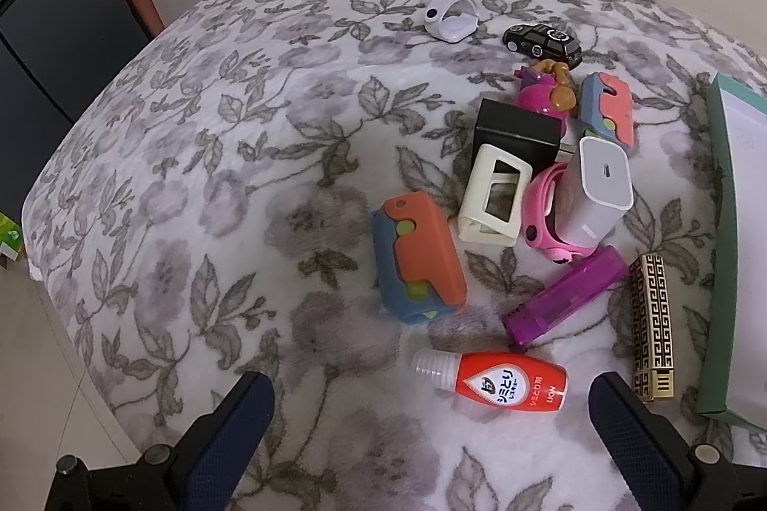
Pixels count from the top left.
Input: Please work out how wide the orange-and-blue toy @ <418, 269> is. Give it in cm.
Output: Roughly 4.2 centimeters.
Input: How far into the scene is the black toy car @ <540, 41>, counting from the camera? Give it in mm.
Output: It's roughly 261 millimeters from the lens.
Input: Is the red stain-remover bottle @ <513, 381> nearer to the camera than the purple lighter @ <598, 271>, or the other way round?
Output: The red stain-remover bottle is closer.
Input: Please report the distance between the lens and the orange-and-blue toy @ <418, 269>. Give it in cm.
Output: Looks like 18.9 centimeters.
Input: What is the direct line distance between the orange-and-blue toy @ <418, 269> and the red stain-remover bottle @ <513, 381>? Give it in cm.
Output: Roughly 7.3 centimeters.
